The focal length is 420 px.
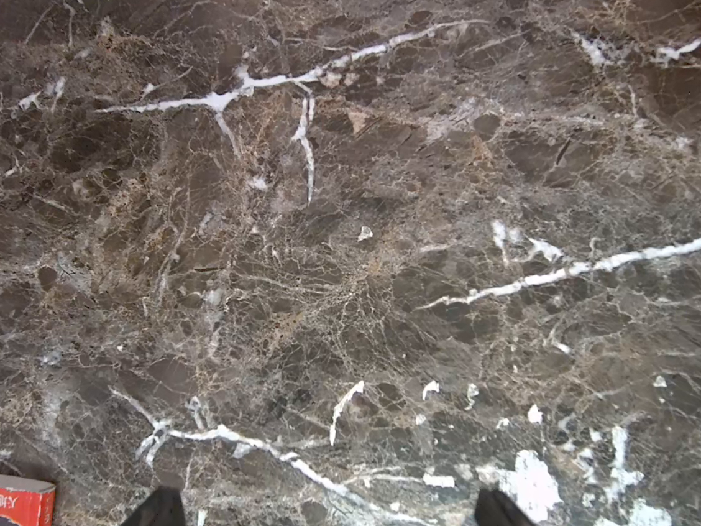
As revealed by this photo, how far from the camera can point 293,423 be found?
0.870ft

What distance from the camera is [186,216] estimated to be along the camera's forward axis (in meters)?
0.293

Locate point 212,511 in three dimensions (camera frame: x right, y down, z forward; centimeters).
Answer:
(-9.0, 15.1, 26.2)

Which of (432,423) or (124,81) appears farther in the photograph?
(124,81)

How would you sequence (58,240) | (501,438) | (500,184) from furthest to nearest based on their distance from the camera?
1. (58,240)
2. (500,184)
3. (501,438)

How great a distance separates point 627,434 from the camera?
9.71 inches

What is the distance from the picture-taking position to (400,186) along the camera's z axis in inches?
11.06

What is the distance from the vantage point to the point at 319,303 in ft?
0.901

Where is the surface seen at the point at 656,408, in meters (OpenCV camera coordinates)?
(0.174, 0.078, 0.247)

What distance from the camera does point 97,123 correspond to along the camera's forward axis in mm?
311

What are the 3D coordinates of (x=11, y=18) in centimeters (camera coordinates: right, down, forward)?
(-28.1, -18.9, 33.3)

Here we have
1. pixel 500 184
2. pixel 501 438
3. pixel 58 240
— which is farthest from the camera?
pixel 58 240

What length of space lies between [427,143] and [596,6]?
0.136 m

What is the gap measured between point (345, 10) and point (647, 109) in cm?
20.6

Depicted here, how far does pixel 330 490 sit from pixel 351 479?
15 mm

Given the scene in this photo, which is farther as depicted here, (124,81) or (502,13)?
(124,81)

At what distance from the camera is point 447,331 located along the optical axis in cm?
26.4

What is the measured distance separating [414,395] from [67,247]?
268 millimetres

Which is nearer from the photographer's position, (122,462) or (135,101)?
(122,462)

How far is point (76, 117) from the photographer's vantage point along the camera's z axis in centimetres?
31.4

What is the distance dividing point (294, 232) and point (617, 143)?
0.210m

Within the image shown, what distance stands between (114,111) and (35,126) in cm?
6.9

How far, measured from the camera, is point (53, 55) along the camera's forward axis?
32.4cm
